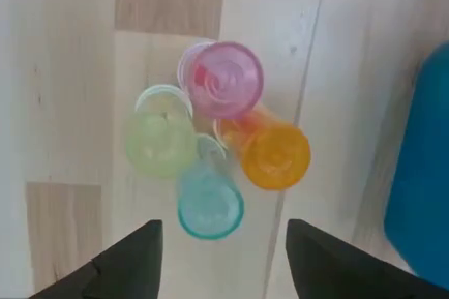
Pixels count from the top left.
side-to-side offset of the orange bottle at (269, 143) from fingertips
Right: 0.5 inches
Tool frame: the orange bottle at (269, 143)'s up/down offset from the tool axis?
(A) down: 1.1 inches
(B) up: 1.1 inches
B
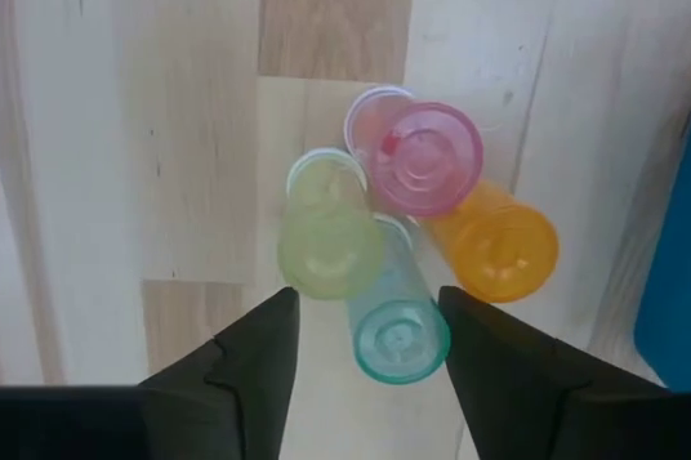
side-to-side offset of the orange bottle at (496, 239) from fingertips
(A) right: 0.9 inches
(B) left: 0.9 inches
A
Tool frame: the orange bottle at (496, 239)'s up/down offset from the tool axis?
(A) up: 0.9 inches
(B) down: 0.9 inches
A
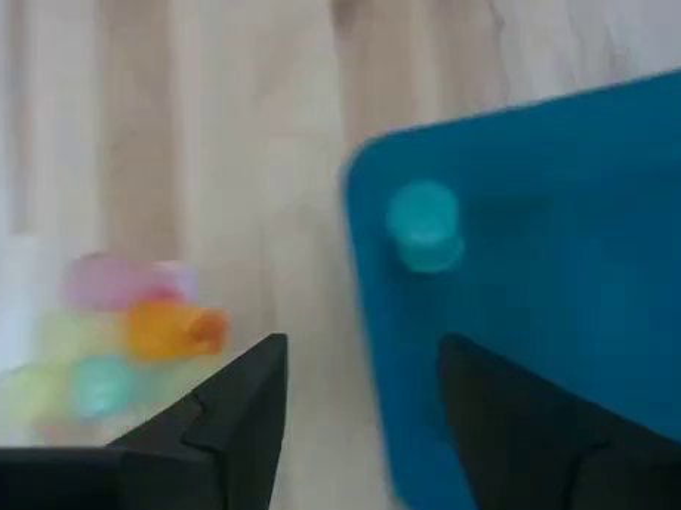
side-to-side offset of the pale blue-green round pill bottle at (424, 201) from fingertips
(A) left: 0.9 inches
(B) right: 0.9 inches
B
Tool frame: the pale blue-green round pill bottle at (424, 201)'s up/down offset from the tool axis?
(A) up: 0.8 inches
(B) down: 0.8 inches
A
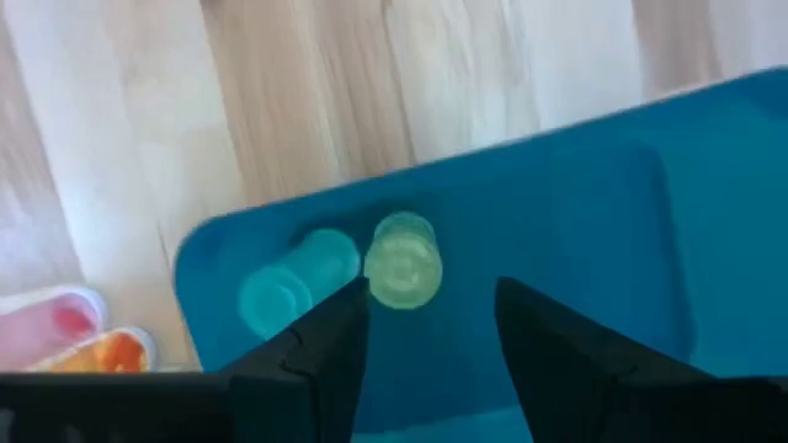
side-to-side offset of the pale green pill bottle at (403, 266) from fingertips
Left: 0.3 inches
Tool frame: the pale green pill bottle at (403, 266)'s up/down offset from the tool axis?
Up: 0.2 inches
